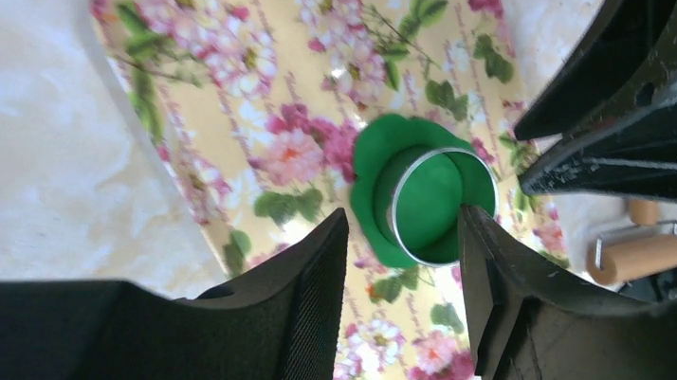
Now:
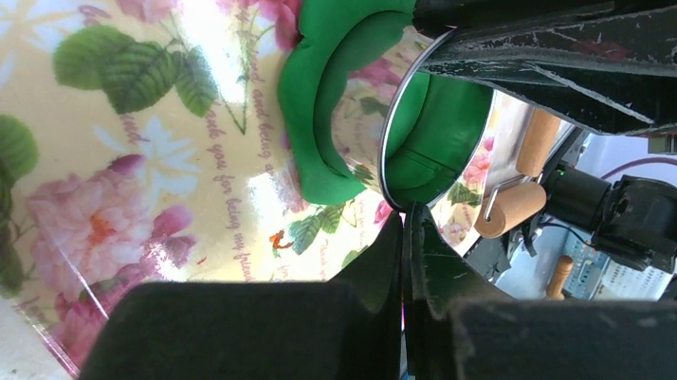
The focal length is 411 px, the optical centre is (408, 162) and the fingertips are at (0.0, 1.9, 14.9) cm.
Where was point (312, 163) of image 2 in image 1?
[380, 241]
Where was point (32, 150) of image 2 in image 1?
[249, 243]
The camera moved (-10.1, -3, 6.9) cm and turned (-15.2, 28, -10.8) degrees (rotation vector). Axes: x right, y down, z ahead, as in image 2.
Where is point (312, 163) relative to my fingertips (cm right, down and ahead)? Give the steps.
Match in image 1: (380, 241)
Lens distortion: small
Without the rotation = (380, 241) rotated by (15.2, -28, 10.8) degrees = (148, 104)
Disparity in x = 148 − 312 = -164 px
Pixels from centre = 148 − 408 = -260 px
Depth = (focal length × move right − pixels from centre × move ahead) ÷ disparity = (411 × (-10.1) − (-260) × 6.9) ÷ (-164) = (-4151.1 − (-1794)) ÷ (-164) = -2357.1 ÷ (-164) = 14.4 cm
Right of the camera = (x − centre x) × depth ÷ focal length = (312 − 408) × 14.4 ÷ 411 = -3.4 cm
Down from the camera = (y − centre y) × depth ÷ focal length = (163 − 162) × 14.4 ÷ 411 = 0.0 cm
From the fingertips = (right, down, depth) − fingertips = (-3.4, 0.0, 14.4) − (0.0, 1.9, 14.9) = (-3.4, -1.9, -0.5) cm
Would the fingertips close on that exact spot? maybe
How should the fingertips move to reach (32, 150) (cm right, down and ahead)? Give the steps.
Match in image 1: (249, 243)
Lens distortion: small
Without the rotation = (249, 243) rotated by (15.2, -28, 10.8) degrees = (-71, 73)
Disparity in x = -71 − 32 = -103 px
Pixels from centre = -71 − 408 = -479 px
Depth = (focal length × move right − pixels from centre × move ahead) ÷ disparity = (411 × (-10.1) − (-479) × 6.9) ÷ (-103) = (-4151.1 − (-3305.1)) ÷ (-103) = -846 ÷ (-103) = 8.2 cm
Right of the camera = (x − centre x) × depth ÷ focal length = (32 − 408) × 8.2 ÷ 411 = -7.5 cm
Down from the camera = (y − centre y) × depth ÷ focal length = (150 − 162) × 8.2 ÷ 411 = -0.2 cm
From the fingertips = (right, down, depth) − fingertips = (-7.5, -0.2, 8.2) − (0.0, 1.9, 14.9) = (-7.5, -2.1, -6.7) cm
Would the fingertips close on that exact spot? no
